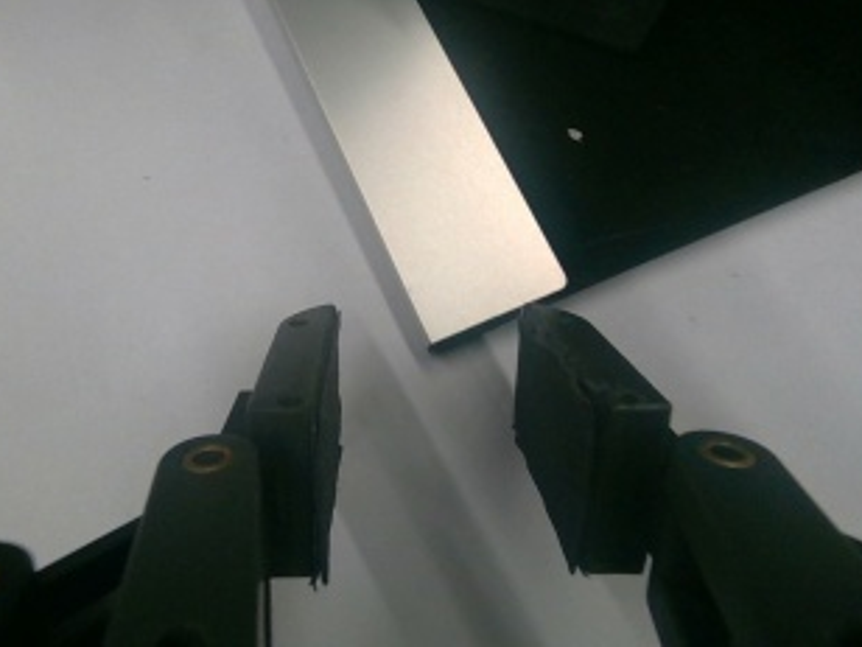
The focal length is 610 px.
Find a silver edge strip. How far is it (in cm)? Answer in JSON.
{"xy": [421, 186], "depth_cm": 12.7}
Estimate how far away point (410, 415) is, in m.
0.114
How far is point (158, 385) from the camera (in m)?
0.115
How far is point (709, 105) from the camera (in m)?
0.133
